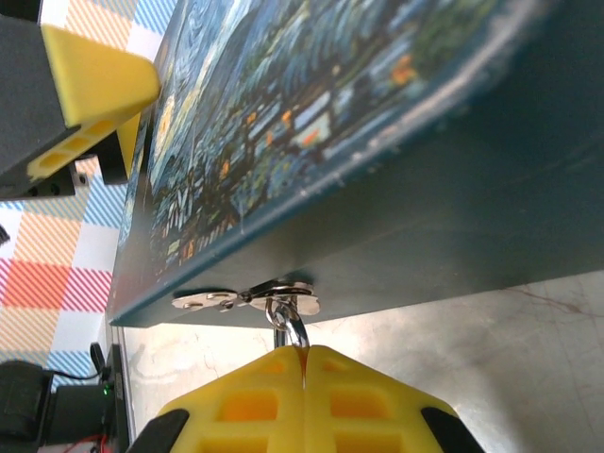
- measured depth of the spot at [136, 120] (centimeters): 22.2
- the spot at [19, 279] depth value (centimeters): 63.3
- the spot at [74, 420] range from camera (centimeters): 39.8
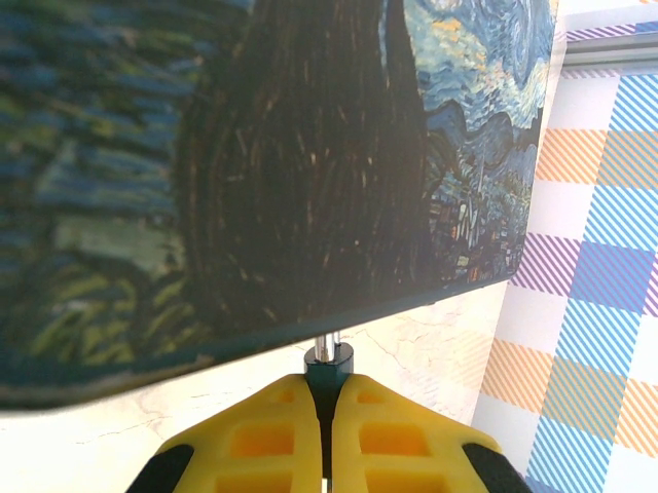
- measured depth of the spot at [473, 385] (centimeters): 52.4
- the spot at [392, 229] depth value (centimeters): 7.6
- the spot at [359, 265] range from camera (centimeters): 7.0
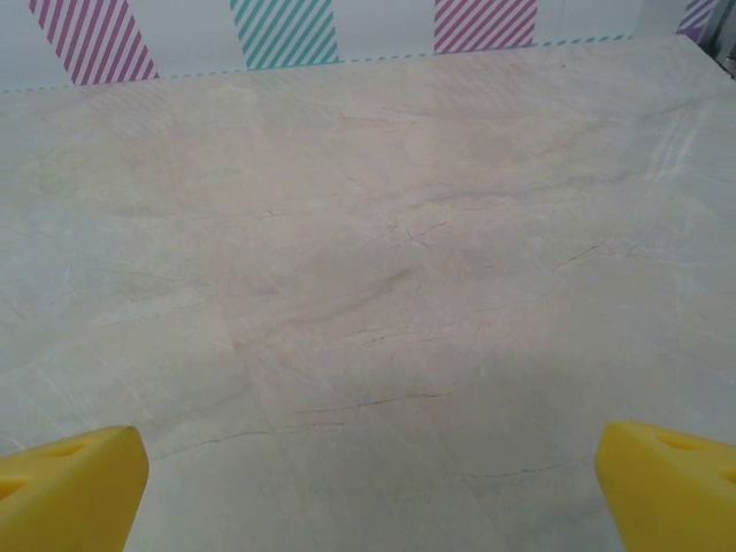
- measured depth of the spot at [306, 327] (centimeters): 21.7
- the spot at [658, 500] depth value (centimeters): 7.6
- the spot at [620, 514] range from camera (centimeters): 8.7
